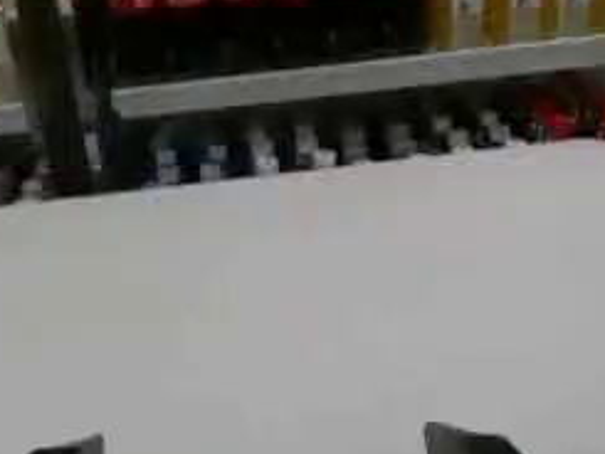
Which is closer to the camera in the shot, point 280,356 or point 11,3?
point 280,356

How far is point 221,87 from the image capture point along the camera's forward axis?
107.9cm

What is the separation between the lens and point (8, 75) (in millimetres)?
1063

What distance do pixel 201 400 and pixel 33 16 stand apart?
0.687 m

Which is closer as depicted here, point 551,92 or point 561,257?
point 561,257

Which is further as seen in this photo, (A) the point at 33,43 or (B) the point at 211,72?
(B) the point at 211,72

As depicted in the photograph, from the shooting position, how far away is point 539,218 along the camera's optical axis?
21.51 inches

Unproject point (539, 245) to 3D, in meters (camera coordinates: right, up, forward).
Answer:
(0.145, -0.012, 0.515)

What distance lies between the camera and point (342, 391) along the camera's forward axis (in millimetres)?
395

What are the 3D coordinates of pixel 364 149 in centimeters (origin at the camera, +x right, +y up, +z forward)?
(9.0, 11.5, 125.1)

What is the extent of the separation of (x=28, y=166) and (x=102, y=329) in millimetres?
890

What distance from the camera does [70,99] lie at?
3.231 ft

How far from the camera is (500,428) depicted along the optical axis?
36.6cm

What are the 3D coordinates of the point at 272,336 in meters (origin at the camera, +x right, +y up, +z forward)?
(-0.017, -0.060, 0.441)

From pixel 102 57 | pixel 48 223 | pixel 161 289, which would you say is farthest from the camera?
pixel 102 57

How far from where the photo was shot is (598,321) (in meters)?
0.436

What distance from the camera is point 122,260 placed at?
53.0 cm

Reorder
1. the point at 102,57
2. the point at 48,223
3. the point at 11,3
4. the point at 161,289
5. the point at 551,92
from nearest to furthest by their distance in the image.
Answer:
the point at 161,289 → the point at 48,223 → the point at 11,3 → the point at 102,57 → the point at 551,92

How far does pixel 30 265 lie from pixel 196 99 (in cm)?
58.6

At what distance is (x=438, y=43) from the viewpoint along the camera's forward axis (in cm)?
112.3

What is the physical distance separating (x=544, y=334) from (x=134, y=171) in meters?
0.833

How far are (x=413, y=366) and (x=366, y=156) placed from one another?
835 mm

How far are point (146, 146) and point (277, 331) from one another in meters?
0.819
